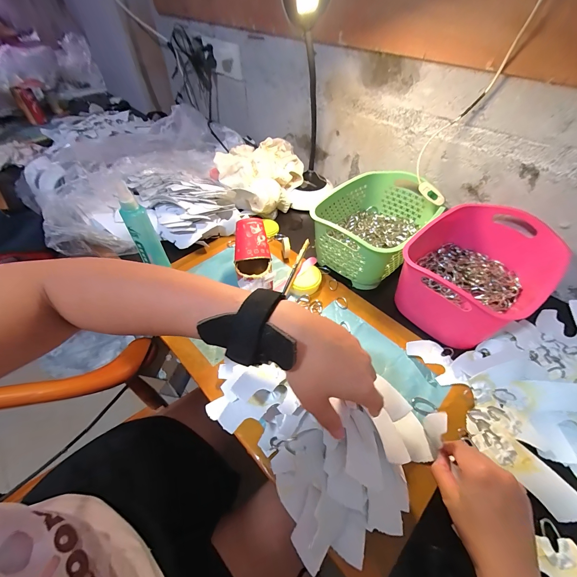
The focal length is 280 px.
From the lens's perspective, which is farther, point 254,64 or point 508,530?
point 254,64

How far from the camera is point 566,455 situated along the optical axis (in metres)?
0.357

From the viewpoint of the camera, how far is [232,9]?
69.0cm

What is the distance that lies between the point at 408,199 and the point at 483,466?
0.520 meters

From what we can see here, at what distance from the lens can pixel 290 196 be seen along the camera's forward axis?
0.746m

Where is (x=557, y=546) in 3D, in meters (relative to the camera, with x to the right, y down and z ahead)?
(0.300, 0.287, 0.309)

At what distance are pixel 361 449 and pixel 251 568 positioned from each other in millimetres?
282

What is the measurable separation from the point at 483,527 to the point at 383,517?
95 mm

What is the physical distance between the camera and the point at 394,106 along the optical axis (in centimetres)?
56.3

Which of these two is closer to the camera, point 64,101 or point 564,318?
point 564,318

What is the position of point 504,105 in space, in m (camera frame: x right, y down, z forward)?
(0.346, -0.293, 0.446)

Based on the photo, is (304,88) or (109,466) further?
(304,88)

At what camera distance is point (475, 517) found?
260 mm

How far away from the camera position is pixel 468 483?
27.6cm

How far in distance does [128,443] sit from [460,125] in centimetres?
81.9

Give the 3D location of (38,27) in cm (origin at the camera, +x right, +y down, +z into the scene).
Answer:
(-154.7, -161.2, 171.6)

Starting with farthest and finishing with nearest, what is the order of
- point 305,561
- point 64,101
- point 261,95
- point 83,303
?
point 64,101, point 261,95, point 305,561, point 83,303

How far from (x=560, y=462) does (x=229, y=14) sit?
1.101 meters

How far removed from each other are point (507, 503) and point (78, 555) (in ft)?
1.202

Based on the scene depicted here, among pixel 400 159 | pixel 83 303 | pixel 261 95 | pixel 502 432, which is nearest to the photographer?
pixel 83 303

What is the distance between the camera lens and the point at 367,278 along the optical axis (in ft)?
1.750

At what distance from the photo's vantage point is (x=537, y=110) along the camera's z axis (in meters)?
0.421

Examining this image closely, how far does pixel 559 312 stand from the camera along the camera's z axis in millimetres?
506
